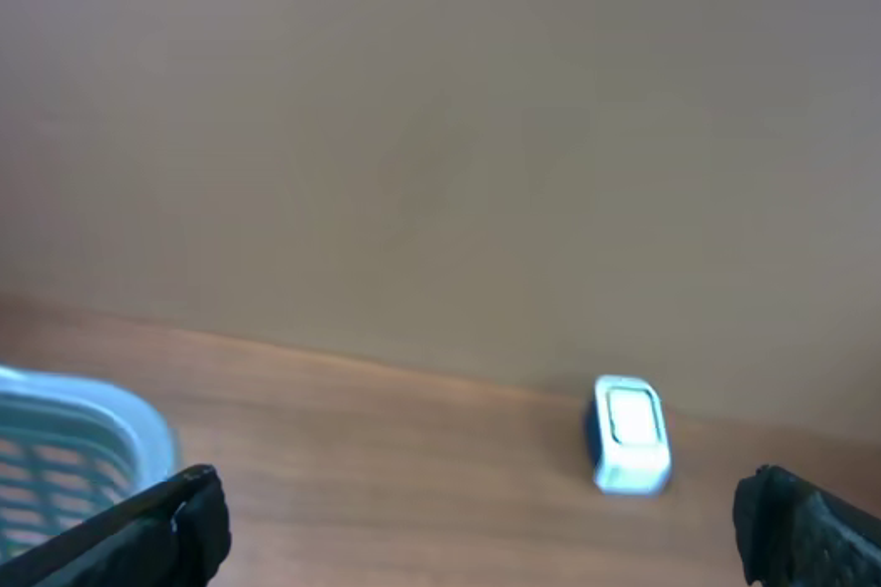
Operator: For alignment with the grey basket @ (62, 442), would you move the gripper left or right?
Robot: left
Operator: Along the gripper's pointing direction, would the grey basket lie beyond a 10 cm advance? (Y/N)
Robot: Y
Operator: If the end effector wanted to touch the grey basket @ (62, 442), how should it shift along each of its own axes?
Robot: 24.0 cm left, 13.2 cm down, 16.6 cm forward
